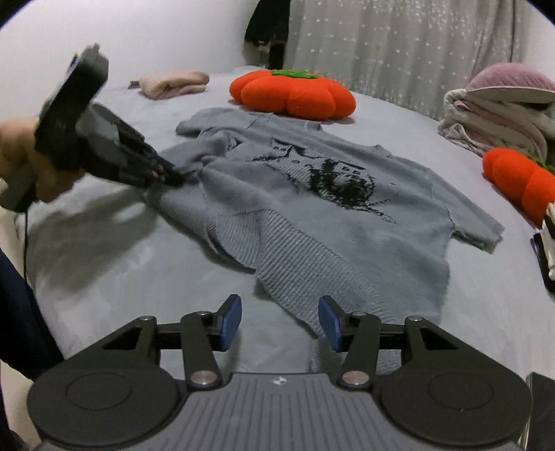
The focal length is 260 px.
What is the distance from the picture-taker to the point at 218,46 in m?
1.939

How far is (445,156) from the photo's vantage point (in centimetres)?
61.9

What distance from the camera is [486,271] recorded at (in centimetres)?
25.2

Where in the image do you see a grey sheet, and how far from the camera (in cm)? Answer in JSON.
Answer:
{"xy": [121, 271], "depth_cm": 20.0}

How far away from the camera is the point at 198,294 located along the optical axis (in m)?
0.193

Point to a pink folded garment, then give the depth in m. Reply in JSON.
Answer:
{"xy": [173, 83], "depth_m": 0.737}

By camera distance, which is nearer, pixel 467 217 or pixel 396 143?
pixel 467 217

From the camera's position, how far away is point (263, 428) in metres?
0.041

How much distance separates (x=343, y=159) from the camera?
1.434 feet

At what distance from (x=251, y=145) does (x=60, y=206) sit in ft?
1.026

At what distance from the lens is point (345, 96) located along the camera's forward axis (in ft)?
2.065

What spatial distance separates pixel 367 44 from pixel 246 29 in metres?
1.274

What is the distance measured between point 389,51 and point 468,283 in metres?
2.511

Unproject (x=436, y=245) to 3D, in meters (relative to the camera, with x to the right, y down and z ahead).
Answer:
(0.189, 0.006, 0.269)

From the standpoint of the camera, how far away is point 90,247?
8.38 inches

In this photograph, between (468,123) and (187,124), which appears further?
(468,123)

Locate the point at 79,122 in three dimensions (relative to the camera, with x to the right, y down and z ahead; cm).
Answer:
(-17.0, -10.0, 15.4)

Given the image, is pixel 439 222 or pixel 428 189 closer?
pixel 439 222

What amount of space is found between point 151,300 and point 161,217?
0.104 metres
